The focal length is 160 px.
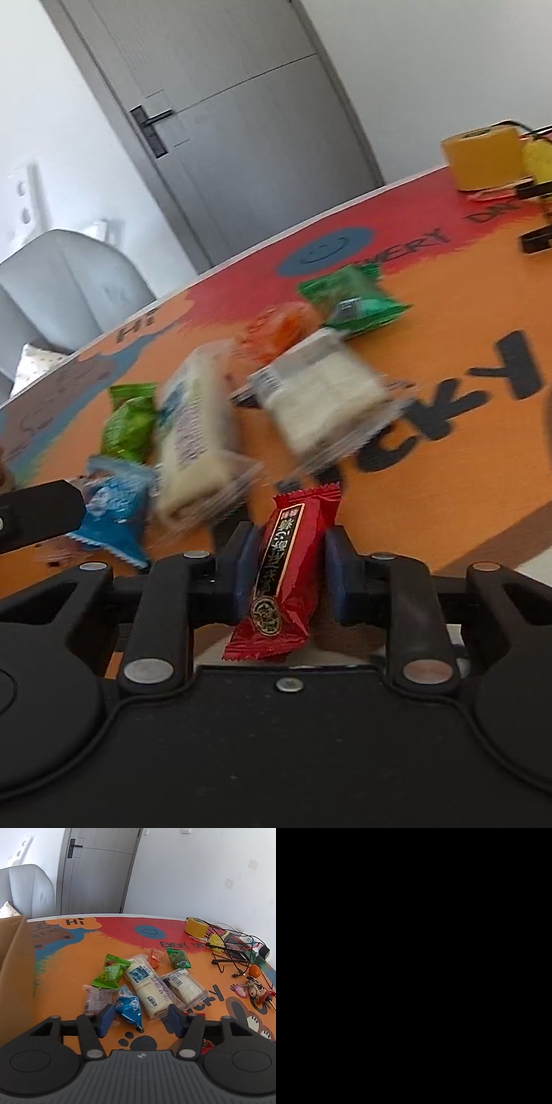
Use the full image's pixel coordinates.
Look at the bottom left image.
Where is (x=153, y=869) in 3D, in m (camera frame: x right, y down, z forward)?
(0.147, -0.942, 1.327)

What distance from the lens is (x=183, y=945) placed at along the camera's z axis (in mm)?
441

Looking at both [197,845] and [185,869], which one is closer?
[197,845]

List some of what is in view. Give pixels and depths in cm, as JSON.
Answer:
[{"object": "blue packet", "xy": [129, 1008], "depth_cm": 19.0}, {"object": "black stand", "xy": [228, 953], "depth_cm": 47.6}, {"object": "light green packet", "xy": [112, 972], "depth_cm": 24.0}, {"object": "cardboard box", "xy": [12, 963], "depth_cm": 11.6}, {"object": "long white packet", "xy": [143, 985], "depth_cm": 23.6}, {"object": "orange candy", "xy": [155, 960], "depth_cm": 30.6}]

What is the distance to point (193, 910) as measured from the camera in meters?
0.995

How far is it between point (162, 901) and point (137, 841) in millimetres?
973

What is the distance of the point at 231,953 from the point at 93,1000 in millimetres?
494

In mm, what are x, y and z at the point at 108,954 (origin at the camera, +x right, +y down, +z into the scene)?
(-50, -19, 264)

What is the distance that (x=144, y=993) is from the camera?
22.7 cm

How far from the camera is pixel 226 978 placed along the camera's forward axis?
356mm

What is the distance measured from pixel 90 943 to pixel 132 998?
19.7 centimetres

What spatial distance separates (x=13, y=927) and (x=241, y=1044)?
10.99 inches

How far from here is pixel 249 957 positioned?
18.82 inches

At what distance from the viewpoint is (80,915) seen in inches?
18.07

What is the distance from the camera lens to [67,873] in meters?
1.409

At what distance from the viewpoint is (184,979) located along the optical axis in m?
0.262

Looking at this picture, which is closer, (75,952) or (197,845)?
(75,952)

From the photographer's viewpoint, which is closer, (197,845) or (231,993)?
(231,993)
